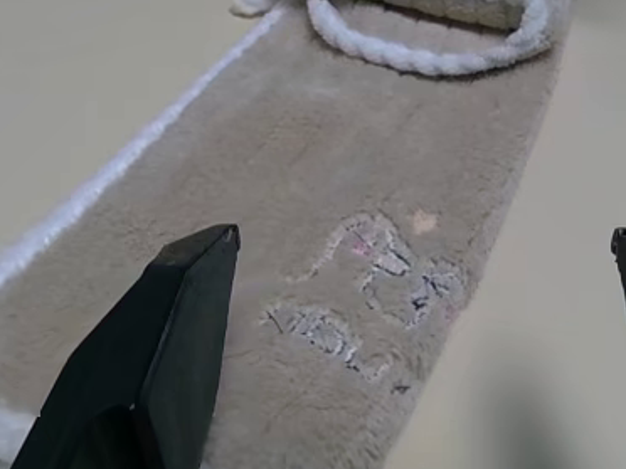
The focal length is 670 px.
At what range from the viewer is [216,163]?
226mm

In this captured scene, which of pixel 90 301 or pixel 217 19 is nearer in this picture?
pixel 90 301

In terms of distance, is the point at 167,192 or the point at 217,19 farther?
the point at 217,19

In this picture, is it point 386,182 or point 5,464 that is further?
point 386,182

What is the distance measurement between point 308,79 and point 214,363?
164 mm

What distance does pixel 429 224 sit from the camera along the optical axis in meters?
0.197

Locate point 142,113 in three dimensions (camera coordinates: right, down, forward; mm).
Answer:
(-66, -47, 260)

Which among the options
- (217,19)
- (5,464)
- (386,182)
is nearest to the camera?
(5,464)

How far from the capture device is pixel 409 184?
208 mm

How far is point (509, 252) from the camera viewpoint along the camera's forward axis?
0.195 meters

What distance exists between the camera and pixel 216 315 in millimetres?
110

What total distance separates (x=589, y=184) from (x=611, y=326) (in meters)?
0.056

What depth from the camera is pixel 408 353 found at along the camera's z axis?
0.556 feet

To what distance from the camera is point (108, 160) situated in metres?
0.234

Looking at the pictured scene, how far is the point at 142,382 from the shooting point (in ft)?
0.262

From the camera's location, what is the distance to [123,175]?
231 millimetres

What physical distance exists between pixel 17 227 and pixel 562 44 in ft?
0.716

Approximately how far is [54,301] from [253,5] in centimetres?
17.6

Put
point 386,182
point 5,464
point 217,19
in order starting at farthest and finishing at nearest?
point 217,19 → point 386,182 → point 5,464

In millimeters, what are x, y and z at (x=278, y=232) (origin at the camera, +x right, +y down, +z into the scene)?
(-10, -1, 199)

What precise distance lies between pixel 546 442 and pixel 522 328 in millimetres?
32

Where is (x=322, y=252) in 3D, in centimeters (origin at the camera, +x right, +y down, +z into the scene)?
(0.3, 0.5, 19.2)
